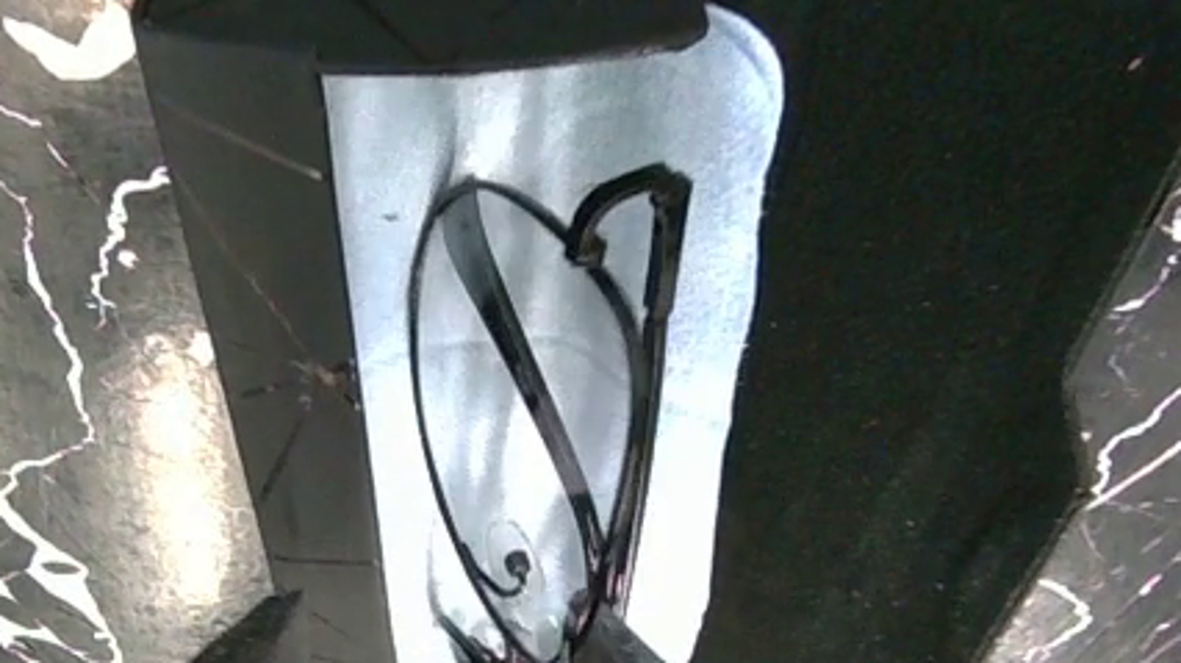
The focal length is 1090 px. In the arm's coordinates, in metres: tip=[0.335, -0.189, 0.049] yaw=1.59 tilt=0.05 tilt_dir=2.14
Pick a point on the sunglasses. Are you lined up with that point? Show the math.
Sunglasses: pixel (514, 406)
Spot straight below the gripper: (429, 458)
Error right in the picture ≈ 0.013 m
Error up in the picture ≈ 0.011 m
Picture right, in the arm's axes = (cos(yaw), sin(yaw)) = (cos(1.59), sin(1.59)) = (-0.019, 1.000)
Picture up, in the arm's axes = (-sin(yaw), cos(yaw)) = (-1.000, -0.019)
Move = error right × picture right + error up × picture up = 0.013 × (-0.019, 1.000) + 0.011 × (-1.000, -0.019) = (-0.011, 0.013) m
Goal = tip + move = (0.335, -0.189) + (-0.011, 0.013) = (0.324, -0.176) m
Length of the move = √((-0.011)² + 0.013²) = 0.017 m
Lined up (within 0.02 m)? 0.017 < 0.02, so yes
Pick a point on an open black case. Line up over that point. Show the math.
Open black case: pixel (916, 323)
Spot straight below the gripper: (429, 458)
Error right in the picture ≈ 0.061 m
Error up in the picture ≈ 0.037 m
Picture right, in the arm's axes = (cos(yaw), sin(yaw)) = (cos(1.59), sin(1.59)) = (-0.019, 1.000)
Picture up, in the arm's axes = (-sin(yaw), cos(yaw)) = (-1.000, -0.019)
Move = error right × picture right + error up × picture up = 0.061 × (-0.019, 1.000) + 0.037 × (-1.000, -0.019) = (-0.038, 0.060) m
Goal = tip + move = (0.335, -0.189) + (-0.038, 0.060) = (0.297, -0.129) m
Length of the move = √((-0.038)² + 0.060²) = 0.071 m
Lined up before moving (within 0.02 m)? 0.071 ≥ 0.02, so no
